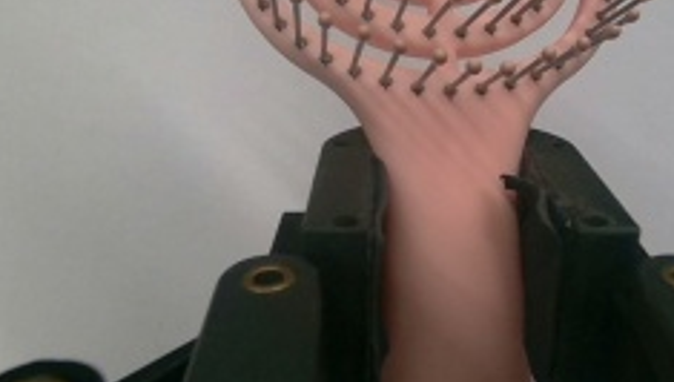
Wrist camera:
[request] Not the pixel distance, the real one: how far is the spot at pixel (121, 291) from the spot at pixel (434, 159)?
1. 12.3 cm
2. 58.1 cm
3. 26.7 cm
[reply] 1. 12.3 cm
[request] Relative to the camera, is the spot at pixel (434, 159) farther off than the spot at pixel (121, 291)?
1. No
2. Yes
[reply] 1. No
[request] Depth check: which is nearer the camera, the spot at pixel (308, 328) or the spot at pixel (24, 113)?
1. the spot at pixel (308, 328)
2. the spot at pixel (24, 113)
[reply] 1. the spot at pixel (308, 328)
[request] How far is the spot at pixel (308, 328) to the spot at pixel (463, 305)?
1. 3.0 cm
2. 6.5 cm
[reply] 1. 3.0 cm
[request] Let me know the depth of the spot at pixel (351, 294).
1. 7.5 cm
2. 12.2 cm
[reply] 1. 7.5 cm
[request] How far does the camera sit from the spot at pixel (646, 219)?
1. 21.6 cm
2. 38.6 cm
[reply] 1. 21.6 cm
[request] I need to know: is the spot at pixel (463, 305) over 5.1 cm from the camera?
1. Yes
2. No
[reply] 1. Yes
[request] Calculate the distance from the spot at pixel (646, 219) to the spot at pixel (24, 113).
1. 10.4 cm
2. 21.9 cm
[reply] 2. 21.9 cm
